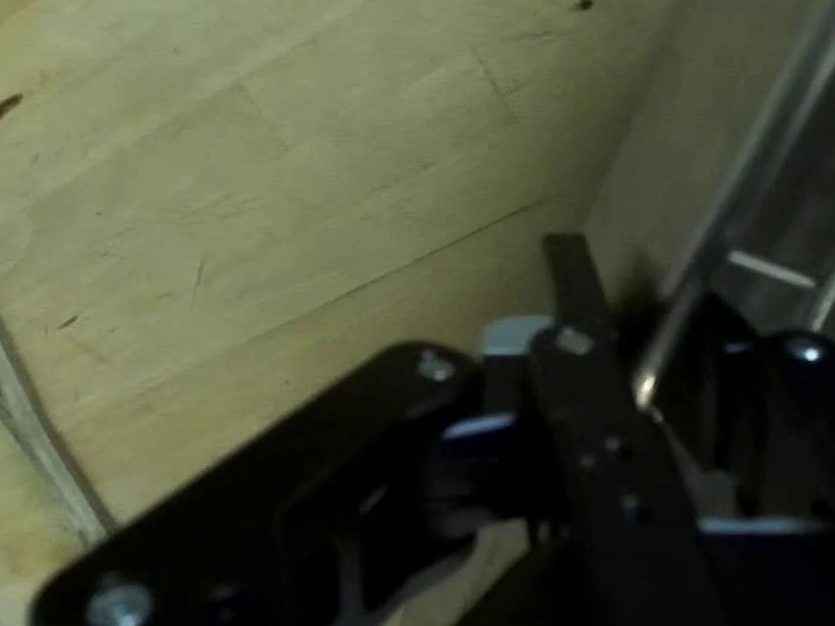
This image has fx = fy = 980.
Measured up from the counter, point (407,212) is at 0.0 cm.
